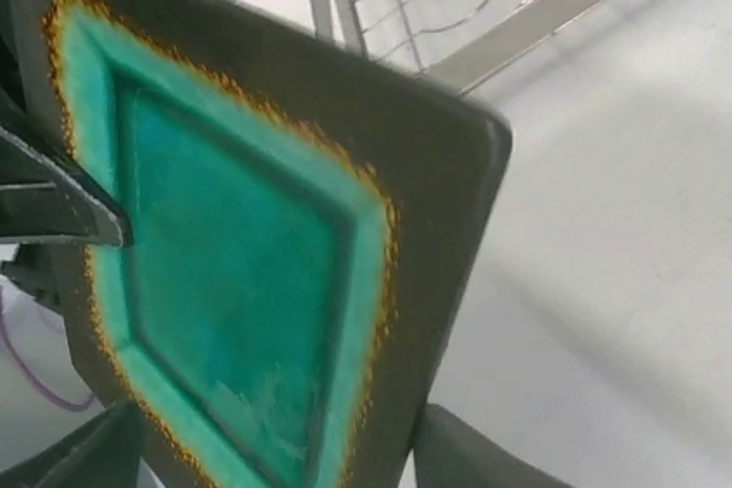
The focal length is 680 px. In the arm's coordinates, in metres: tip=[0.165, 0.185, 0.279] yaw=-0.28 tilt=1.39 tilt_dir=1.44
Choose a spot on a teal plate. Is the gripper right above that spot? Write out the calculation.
Teal plate: pixel (303, 191)
Going straight down, the gripper lands at: (345, 455)
Offset right in the image ≈ 0.019 m (measured in the arm's xy plane; from this camera angle, the point appears left of the landing spot)
Offset up in the image ≈ 0.048 m
Image right, in the arm's axes = (cos(yaw), sin(yaw)) = (cos(-0.28), sin(-0.28)) = (0.961, -0.276)
Image up, in the arm's axes = (-sin(yaw), cos(yaw)) = (0.276, 0.961)
Move = offset right * image right + offset up * image up = 0.019 * (0.961, -0.276) + 0.048 * (0.276, 0.961) = (0.032, 0.041) m
Goal = tip + move = (0.165, 0.185) + (0.032, 0.041) = (0.197, 0.226) m
Length of the move = sqrt(0.032^2 + 0.041^2) = 0.052 m
Lined up (within 0.02 m)? 0.052 >= 0.02, so no
